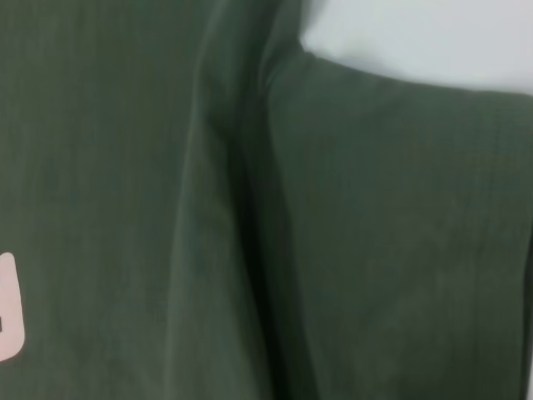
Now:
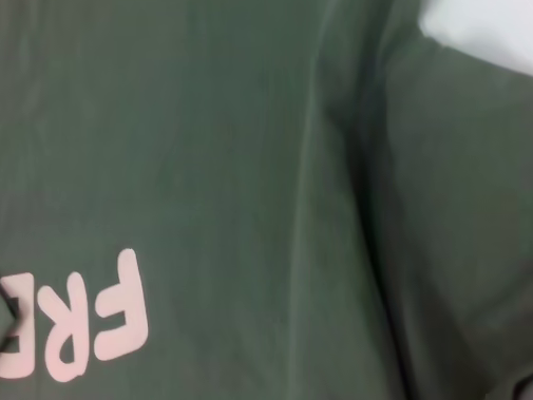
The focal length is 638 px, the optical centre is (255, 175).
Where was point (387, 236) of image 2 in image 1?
[264, 244]
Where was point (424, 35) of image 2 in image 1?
[304, 50]
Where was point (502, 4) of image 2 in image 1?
[376, 25]
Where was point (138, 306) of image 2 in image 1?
[15, 312]
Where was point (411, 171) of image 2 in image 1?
[288, 181]
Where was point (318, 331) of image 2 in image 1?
[192, 338]
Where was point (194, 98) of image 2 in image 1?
[81, 99]
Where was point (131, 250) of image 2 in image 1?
[10, 255]
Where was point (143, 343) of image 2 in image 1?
[19, 350]
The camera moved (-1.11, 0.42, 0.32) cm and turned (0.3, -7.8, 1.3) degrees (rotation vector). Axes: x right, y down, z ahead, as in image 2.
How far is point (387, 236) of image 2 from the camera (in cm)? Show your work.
Match in image 1: (264, 244)
Lens distortion: small
With the camera's turn undone = (264, 244) rotated by (-0.3, 7.8, -1.3) degrees = (353, 247)
Shift in x = 353 − 387 = -34 px
Pixels from centre = 353 − 255 = 98 px
Depth = (focal length × move right − pixels from centre × move ahead) / shift = (638 × (-1.11) − 98 × 0.32) / (-34) = (-708.18 − 31.36) / (-34) = -739.54 / (-34) = 21.8 cm
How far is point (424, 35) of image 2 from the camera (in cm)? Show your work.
Match in image 1: (304, 50)
Lens distortion: small
With the camera's turn undone = (304, 50) rotated by (-0.3, 7.8, -1.3) degrees = (390, 49)
Shift in x = 390 − 424 = -34 px
Pixels from centre = 390 − 255 = 135 px
Depth = (focal length × move right − pixels from centre × move ahead) / shift = (638 × (-1.11) − 135 × 0.32) / (-34) = (-708.18 − 43.2) / (-34) = -751.38 / (-34) = 22.1 cm
